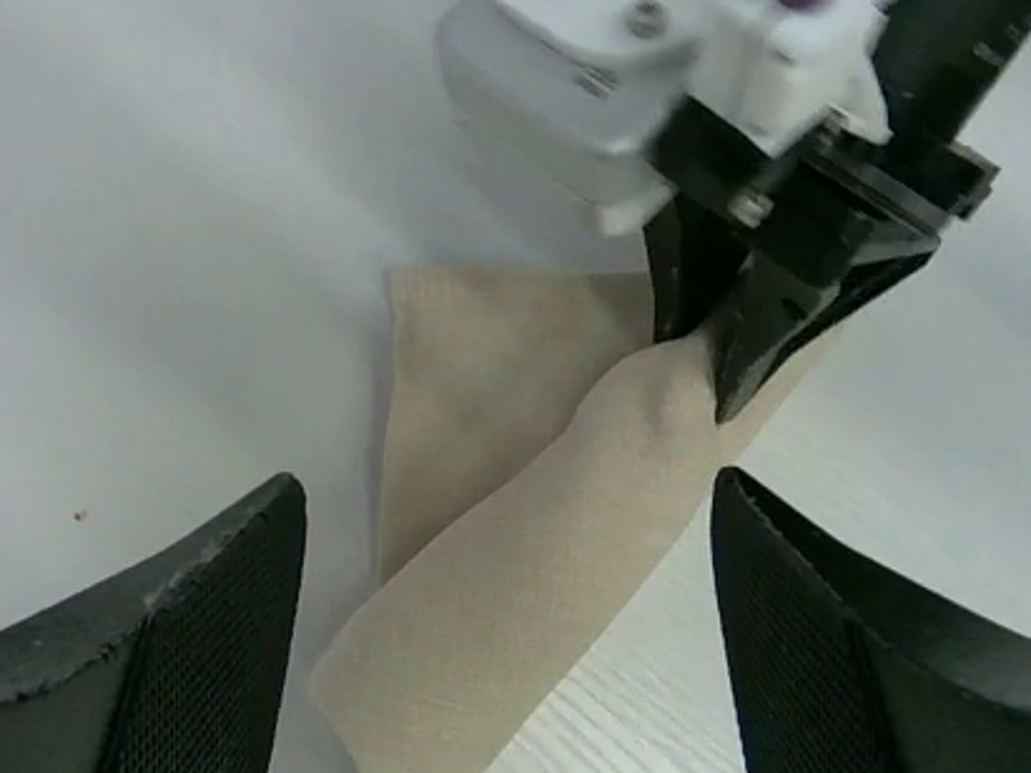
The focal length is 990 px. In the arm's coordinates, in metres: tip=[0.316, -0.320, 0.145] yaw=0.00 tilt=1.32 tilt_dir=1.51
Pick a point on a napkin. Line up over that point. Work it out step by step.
Napkin: at (475, 621)
Where the gripper would land: (405, 630)
Gap right in the image ≈ 0.018 m
Gap up in the image ≈ 0.003 m
Image right, in the arm's axes = (cos(yaw), sin(yaw)) = (cos(0.00), sin(0.00)) = (1.000, 0.000)
Image up, in the arm's axes = (-sin(yaw), cos(yaw)) = (0.000, 1.000)
Move = gap right × image right + gap up × image up = 0.018 × (1.000, 0.000) + 0.003 × (0.000, 1.000) = (0.018, 0.003) m
Target = tip + move = (0.316, -0.320) + (0.018, 0.003) = (0.334, -0.317) m
Distance to move = √(0.018² + 0.003²) = 0.018 m
Already lined up (within 0.02 m)? 0.018 < 0.02, so yes
